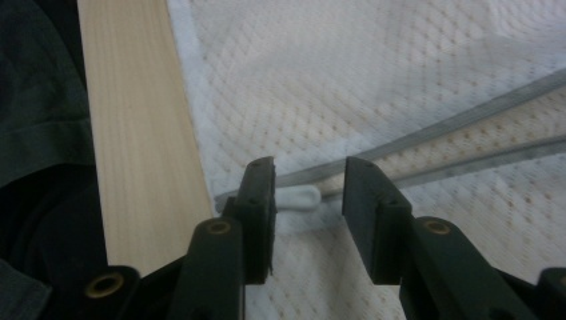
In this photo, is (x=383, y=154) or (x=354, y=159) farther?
(x=383, y=154)

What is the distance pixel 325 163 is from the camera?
0.123m

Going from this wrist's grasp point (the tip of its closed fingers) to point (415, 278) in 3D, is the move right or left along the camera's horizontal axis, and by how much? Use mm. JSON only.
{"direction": "right", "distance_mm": 21}

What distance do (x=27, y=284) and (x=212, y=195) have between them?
128mm

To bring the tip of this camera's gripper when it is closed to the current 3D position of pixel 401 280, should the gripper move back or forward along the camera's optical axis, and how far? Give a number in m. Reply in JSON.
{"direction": "back", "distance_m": 0.040}

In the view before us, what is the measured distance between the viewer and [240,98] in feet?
0.458

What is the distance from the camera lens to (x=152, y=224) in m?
0.131

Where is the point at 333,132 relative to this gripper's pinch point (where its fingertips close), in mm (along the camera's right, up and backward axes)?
(14, 19, -18)

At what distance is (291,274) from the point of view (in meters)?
0.121

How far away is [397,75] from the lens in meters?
0.134

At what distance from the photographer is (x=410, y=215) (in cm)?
7.1

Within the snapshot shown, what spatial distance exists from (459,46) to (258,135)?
10.2cm

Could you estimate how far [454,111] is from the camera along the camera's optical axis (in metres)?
0.123

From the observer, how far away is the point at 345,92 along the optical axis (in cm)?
13.4

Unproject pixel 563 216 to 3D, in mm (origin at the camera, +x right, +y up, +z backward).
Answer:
(112, -23, -114)

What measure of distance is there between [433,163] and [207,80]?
0.366 feet

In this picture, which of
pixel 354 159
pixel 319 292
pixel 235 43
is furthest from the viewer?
pixel 235 43

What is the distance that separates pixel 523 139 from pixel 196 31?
0.524 feet

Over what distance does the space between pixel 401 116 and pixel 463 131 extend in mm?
27

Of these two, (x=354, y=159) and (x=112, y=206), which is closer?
(x=354, y=159)

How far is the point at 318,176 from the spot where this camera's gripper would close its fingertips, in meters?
0.011

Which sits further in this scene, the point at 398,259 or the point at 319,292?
the point at 319,292

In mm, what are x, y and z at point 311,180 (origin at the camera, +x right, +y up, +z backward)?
(12, -9, -119)

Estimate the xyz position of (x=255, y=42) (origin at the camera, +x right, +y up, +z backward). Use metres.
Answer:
(-0.013, 0.059, -0.145)

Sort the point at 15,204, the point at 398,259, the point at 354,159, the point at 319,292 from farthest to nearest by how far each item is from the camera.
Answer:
the point at 15,204 → the point at 319,292 → the point at 354,159 → the point at 398,259

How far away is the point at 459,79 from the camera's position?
0.127 m

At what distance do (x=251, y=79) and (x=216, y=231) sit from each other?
0.095 m
